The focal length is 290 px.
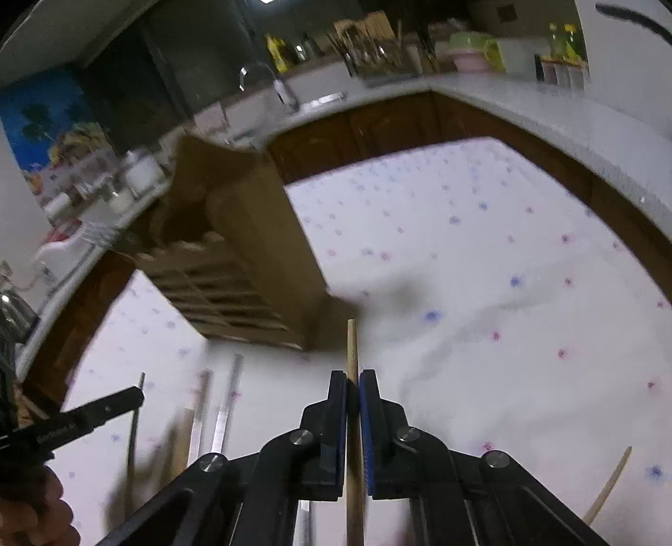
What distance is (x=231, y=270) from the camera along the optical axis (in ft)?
0.59

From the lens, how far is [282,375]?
8.48 inches

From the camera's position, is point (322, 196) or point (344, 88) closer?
point (322, 196)

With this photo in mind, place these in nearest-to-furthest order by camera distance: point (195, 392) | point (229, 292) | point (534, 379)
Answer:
1. point (534, 379)
2. point (229, 292)
3. point (195, 392)

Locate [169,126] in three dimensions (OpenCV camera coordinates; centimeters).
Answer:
(-121.8, -110.1, 170.3)

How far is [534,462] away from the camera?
0.342ft

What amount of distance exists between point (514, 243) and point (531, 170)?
0.541 feet

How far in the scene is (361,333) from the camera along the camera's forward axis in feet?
0.72

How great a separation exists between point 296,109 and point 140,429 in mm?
1609

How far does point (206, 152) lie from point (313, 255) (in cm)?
12.2

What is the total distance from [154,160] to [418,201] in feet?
6.07

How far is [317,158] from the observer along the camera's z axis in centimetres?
118.7

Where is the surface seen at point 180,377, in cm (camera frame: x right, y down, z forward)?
(-15.9, 10.1, 25.4)

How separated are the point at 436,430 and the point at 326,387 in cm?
8.3

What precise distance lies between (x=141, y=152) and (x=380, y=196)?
1.76 meters

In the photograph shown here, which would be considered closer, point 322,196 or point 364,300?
point 364,300

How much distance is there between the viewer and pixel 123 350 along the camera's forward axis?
1.110 ft

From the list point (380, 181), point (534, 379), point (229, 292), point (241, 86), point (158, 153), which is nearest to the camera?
point (534, 379)

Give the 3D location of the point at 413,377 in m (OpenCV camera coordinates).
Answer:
(0.050, 0.067, 0.176)

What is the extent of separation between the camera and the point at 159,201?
1.34 m

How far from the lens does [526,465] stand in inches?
4.14

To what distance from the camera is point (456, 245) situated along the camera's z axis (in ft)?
0.84
